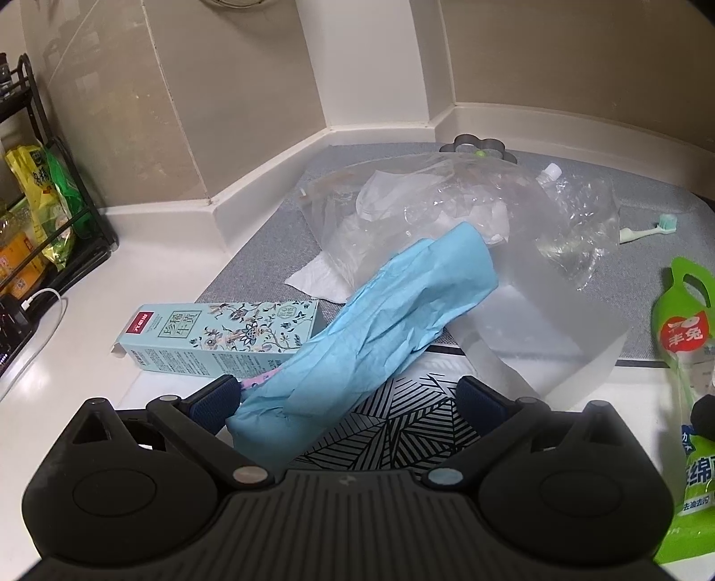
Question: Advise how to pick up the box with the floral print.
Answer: Grip it gently across its narrow sides so the cardboard doesn't get crushed.

Question: The surface at <260, 199> and the point near <550, 330>: which one is nearer to the camera?
Answer: point near <550, 330>

Question: Tell me how far into the scene the crumpled blue wrapper near <379, 322> sits, measured from the camera. I need it in m. Number only.
Answer: 0.134

Question: From where the camera is, is the surface at <428, 326> the more distant one compared to the surface at <384, 94>?
Answer: no

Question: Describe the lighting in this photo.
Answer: fairly bright, even indoor lighting

Question: Could you check which is nearer to the camera, the surface at <156, 247> or the floral toothpaste box near <214, 334>?
Answer: floral toothpaste box near <214, 334>

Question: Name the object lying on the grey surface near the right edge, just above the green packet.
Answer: a toothbrush

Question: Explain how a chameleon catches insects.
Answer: It shoots out its long, sticky tongue to grab them.

